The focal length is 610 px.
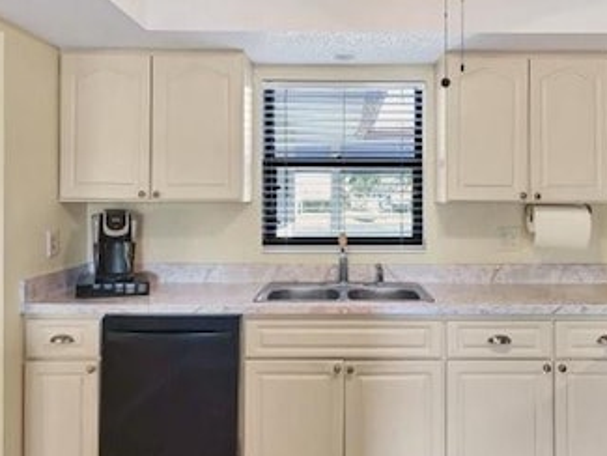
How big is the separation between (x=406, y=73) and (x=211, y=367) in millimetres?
1831

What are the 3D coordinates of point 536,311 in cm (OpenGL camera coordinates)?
(104, -36, -264)

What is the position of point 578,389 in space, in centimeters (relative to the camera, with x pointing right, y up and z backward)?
(121, -71, -263)

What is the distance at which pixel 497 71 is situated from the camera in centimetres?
290

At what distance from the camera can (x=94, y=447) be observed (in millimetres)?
2800

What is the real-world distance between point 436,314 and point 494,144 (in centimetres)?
90

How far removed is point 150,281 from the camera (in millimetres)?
3308

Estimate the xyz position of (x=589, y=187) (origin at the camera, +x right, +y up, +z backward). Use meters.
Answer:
(1.42, 0.20, -2.90)

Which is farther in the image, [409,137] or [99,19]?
[409,137]

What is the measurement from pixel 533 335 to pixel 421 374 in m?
0.53

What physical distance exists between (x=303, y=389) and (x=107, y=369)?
857 millimetres

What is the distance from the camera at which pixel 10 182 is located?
2.67 meters

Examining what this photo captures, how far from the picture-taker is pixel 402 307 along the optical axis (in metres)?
2.68

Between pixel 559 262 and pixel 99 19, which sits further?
pixel 559 262

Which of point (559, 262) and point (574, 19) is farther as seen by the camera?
point (559, 262)

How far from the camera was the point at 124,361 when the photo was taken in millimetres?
2732

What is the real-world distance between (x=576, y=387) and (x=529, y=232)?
88 cm

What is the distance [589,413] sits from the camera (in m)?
2.63

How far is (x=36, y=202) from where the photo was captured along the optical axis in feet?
9.49

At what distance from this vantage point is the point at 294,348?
273 cm

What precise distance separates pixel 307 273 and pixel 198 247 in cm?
61
